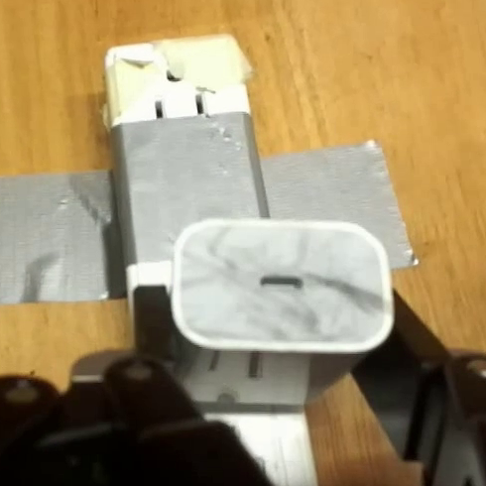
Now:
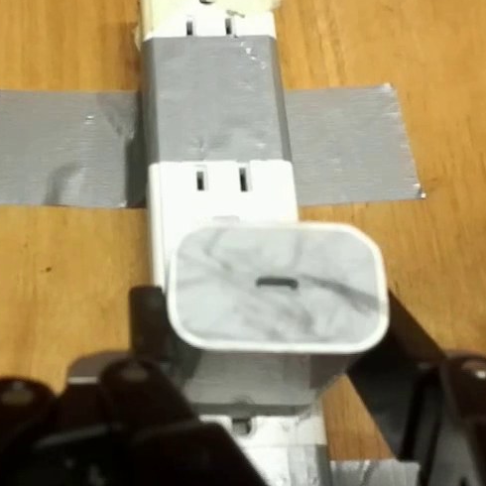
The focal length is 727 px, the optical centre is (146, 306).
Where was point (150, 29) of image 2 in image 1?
[117, 113]
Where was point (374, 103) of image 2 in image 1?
[359, 163]
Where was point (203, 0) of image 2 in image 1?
[171, 77]
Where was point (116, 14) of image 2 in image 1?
[83, 85]
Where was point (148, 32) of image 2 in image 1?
[115, 116]
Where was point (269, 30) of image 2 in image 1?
[242, 105]
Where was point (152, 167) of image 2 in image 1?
[129, 260]
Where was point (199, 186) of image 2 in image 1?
hidden
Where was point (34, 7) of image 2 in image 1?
out of view
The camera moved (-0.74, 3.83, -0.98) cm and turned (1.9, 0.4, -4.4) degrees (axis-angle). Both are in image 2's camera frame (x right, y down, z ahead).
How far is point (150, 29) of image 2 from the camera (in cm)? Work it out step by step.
Match in image 1: (117, 113)
Lens distortion: small
With the camera's turn undone = (117, 113) rotated by (-1.9, -0.4, 4.4) degrees = (126, 137)
Parallax in y = 137 - 29 = 108 px
Pixels from centre = 137 - 306 = -169 px
Depth = (focal length * move down - pixels from centre * move ahead) / parallax = (727 * 3.83 - (-169) * (-0.98)) / 108 = (2784.41 - 165.62) / 108 = 2618.79 / 108 = 24.2 cm
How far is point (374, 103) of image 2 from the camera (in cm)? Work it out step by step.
Match in image 1: (359, 163)
Lens distortion: small
With the camera's turn undone = (359, 163) rotated by (-1.9, -0.4, 4.4) degrees = (362, 205)
Parallax in y = 205 - 103 = 102 px
Pixels from centre = 205 - 306 = -101 px
Depth = (focal length * move down - pixels from centre * move ahead) / parallax = (727 * 3.83 - (-101) * (-0.98)) / 102 = (2784.41 - 98.98) / 102 = 2685.43 / 102 = 26.3 cm
